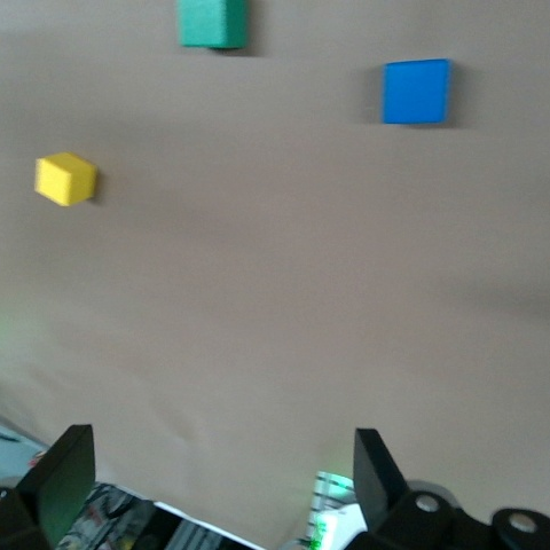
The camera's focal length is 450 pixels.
[request] Estimate the camera's range to the blue block at pixel (417, 85). Report lengths in centimeters. Say it as you would aloud.
[reply] thirty-seven centimetres
[request] teleop here, will the blue block at pixel (417, 85) fit between the pads at 10 centimetres open? Answer yes or no.
[reply] yes
